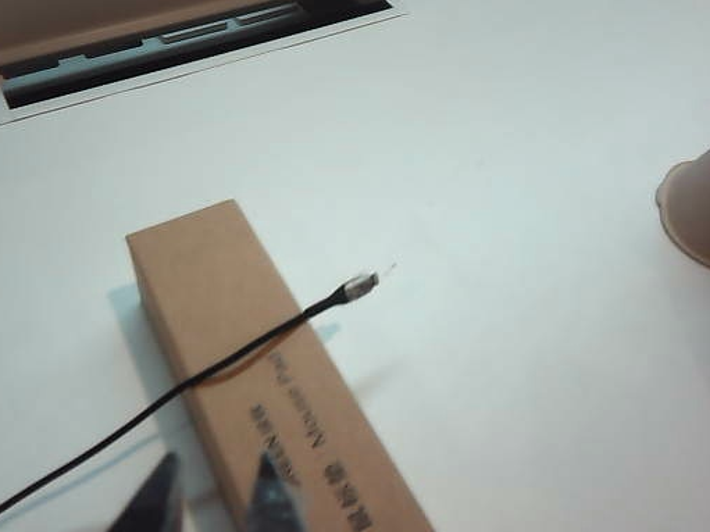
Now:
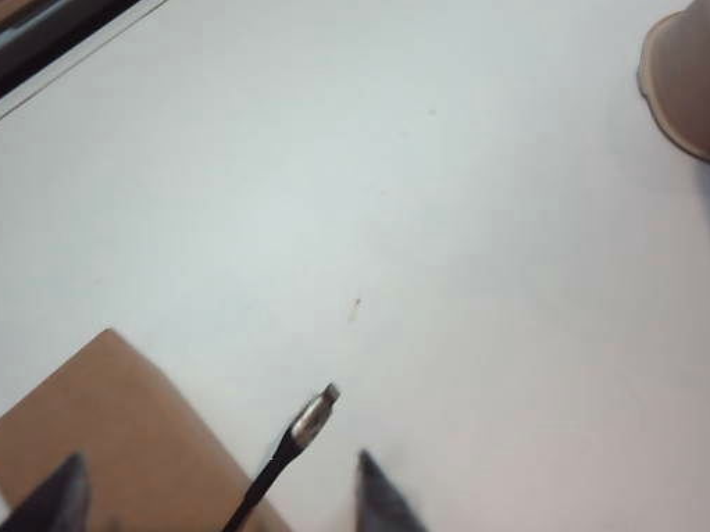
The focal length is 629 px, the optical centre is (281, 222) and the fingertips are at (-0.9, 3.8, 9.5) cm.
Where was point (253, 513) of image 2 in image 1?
[305, 324]
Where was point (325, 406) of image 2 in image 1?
[369, 283]
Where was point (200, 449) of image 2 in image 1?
[277, 281]
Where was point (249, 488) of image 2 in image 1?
[305, 309]
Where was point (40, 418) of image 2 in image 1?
[178, 234]
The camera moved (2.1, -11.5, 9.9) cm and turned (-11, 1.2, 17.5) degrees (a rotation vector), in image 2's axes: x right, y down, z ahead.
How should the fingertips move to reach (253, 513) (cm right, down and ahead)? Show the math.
Match in image 1: (305, 324)
Lens distortion: small
With the camera's turn undone = (305, 324) rotated by (11, -1.2, -17.5) degrees = (303, 194)
Shift in y = 194 - 513 = -319 px
Pixels from centre = 194 - 222 = -28 px
Depth = (focal length · move down - pixels from centre · move ahead) / shift = (629 · (-11.5) - (-28) · 9.9) / (-319) = (-7233.5 - (-277.2)) / (-319) = -6956.3 / (-319) = 21.8 cm
Right of the camera = (x - centre x) · depth / focal length = (253 - 281) · 21.8 / 629 = -1.0 cm
Down from the camera = (y - centre y) · depth / focal length = (513 - 222) · 21.8 / 629 = 10.1 cm
Offset = (right, down, depth) - fingertips = (-1.0, 10.1, 21.8) - (-0.9, 3.8, 9.5) = (-0.1, 6.3, 12.3) cm
Would the fingertips close on that exact spot? no
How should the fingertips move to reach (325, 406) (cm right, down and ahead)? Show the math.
Match in image 1: (369, 283)
Lens distortion: small
With the camera's turn undone = (369, 283) rotated by (11, -1.2, -17.5) degrees = (352, 136)
Shift in y = 136 - 406 = -270 px
Pixels from centre = 136 - 222 = -86 px
Depth = (focal length · move down - pixels from centre · move ahead) / shift = (629 · (-11.5) - (-86) · 9.9) / (-270) = (-7233.5 - (-851.4)) / (-270) = -6382.1 / (-270) = 23.6 cm
Right of the camera = (x - centre x) · depth / focal length = (325 - 281) · 23.6 / 629 = 1.7 cm
Down from the camera = (y - centre y) · depth / focal length = (406 - 222) · 23.6 / 629 = 6.9 cm
Offset = (right, down, depth) - fingertips = (1.7, 6.9, 23.6) - (-0.9, 3.8, 9.5) = (2.6, 3.1, 14.1) cm
Would the fingertips close on that exact spot? no
